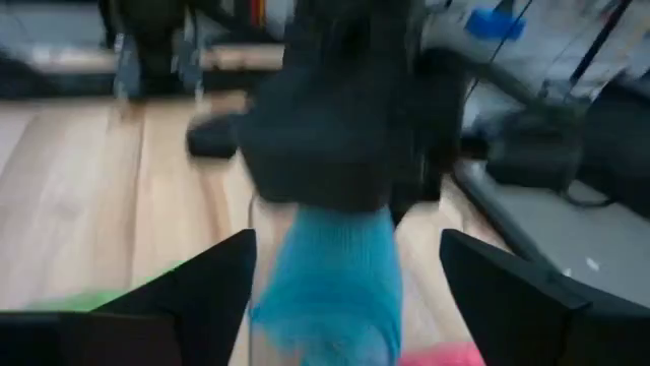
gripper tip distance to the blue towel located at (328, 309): 0.025 metres
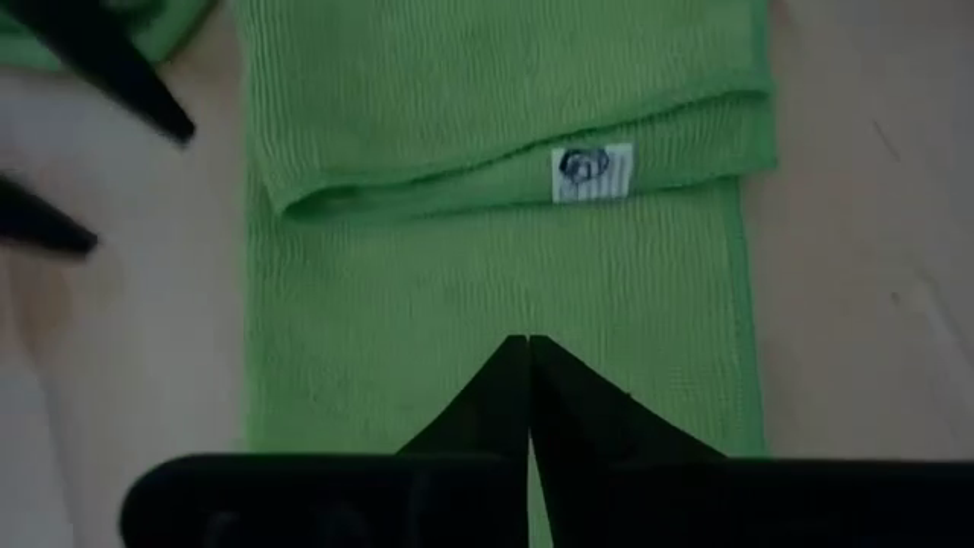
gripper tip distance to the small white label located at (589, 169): 0.059 metres
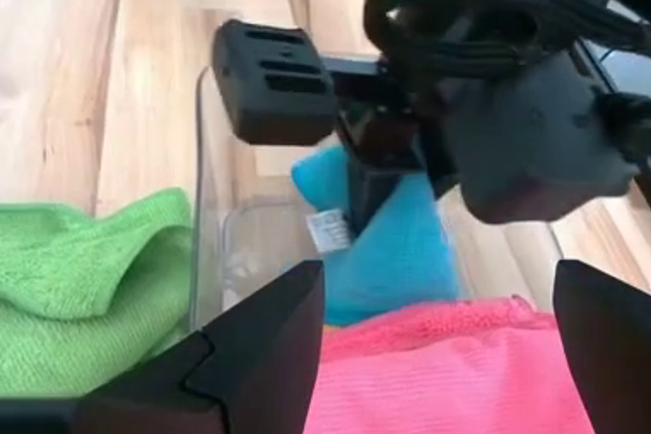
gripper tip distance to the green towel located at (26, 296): 0.216 metres
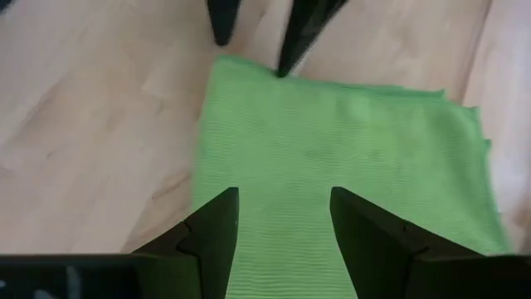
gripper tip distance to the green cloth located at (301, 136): 0.095 metres
